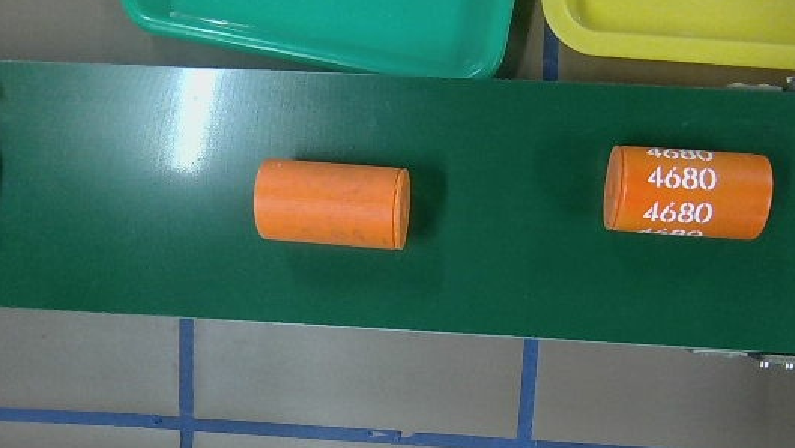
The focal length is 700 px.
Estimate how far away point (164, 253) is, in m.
0.421
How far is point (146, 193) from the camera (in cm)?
41.9
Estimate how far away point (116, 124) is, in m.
0.415
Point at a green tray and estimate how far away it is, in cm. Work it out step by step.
Position in the image: (117, 170)
Endpoints: (430, 329), (445, 80)
Apparent size = sqrt((445 - 430)^2 + (329 - 80)^2) = 249 px
Real size ≈ 14.5 cm
Depth = focal length * real size / apparent size = 700 * 14.5 / 249 = 40.8 cm
